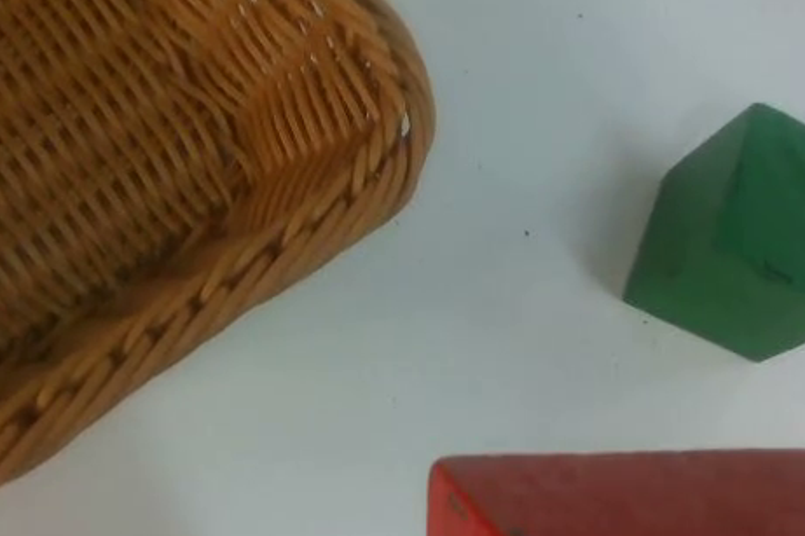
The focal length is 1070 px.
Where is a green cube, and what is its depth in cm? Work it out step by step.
Location: (725, 268)
Endpoints: (712, 340), (789, 117)
Apparent size = √((789 - 712)² + (340 - 117)²) = 236 px
Real size ≈ 6.8 cm
Depth = focal length × real size / apparent size = 1070 × 6.8 / 236 = 30.8 cm
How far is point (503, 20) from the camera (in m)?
0.351
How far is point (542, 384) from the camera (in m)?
0.325
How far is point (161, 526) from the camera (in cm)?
29.6
